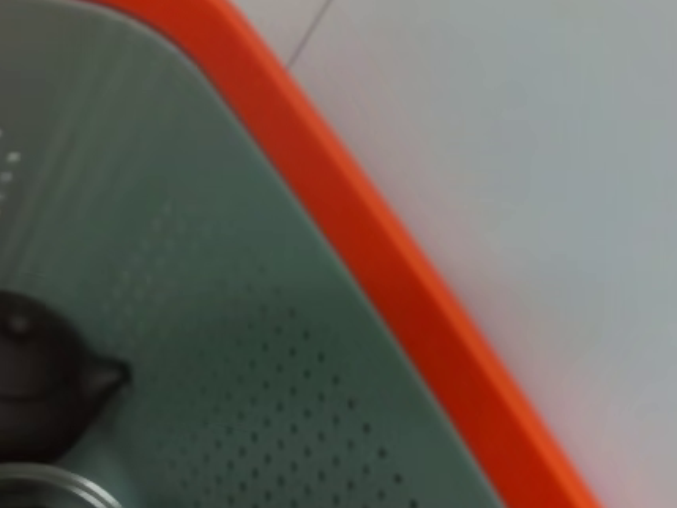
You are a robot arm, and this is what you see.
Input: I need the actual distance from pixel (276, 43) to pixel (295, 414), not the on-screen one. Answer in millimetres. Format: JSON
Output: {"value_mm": 147}
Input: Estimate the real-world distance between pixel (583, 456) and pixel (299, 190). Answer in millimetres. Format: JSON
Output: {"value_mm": 131}
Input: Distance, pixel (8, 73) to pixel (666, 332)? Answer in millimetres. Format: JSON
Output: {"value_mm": 246}
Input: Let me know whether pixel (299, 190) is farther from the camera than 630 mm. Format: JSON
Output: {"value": false}
